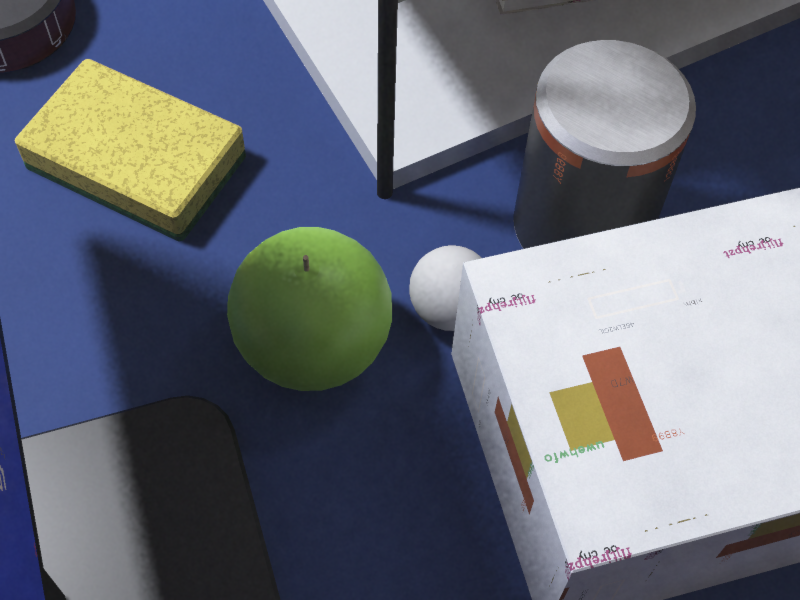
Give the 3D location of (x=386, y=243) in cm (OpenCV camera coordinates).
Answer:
(-0.7, -3.0, 63.6)

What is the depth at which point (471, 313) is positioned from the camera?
532 millimetres

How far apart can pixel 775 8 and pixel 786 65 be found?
34 millimetres

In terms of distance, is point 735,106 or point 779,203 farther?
point 735,106

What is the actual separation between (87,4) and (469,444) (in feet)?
1.182

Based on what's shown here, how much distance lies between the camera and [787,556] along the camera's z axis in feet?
1.752

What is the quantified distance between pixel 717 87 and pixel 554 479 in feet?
1.046

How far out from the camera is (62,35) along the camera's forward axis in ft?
2.267

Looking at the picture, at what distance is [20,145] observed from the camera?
24.94 inches

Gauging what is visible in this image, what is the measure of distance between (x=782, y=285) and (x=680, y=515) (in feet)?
0.396

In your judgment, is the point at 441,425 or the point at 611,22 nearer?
the point at 441,425

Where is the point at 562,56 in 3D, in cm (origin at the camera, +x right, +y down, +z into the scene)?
(7.6, -11.4, 55.9)

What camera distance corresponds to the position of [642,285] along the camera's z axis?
0.521 metres

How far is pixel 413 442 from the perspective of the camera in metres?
0.579

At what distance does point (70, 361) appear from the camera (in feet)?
1.958

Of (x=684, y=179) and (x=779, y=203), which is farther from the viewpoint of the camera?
(x=684, y=179)

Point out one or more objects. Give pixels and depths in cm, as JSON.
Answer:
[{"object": "can", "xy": [601, 142], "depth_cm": 53.4}]

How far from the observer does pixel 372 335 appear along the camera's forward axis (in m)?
0.551
